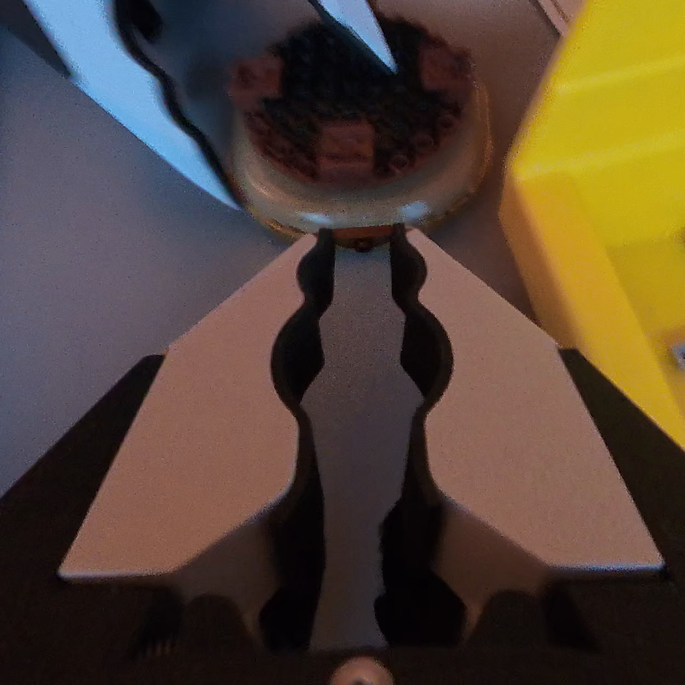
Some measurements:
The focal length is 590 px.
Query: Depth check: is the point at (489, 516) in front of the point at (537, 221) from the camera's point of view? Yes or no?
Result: Yes.
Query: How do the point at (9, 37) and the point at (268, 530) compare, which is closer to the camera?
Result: The point at (268, 530).
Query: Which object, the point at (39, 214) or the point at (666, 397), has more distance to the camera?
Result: The point at (39, 214).
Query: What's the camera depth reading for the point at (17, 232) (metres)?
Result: 0.235 meters.
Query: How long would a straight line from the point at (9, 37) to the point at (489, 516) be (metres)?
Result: 0.319 meters.
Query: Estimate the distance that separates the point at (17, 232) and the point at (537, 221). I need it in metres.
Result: 0.198 meters.
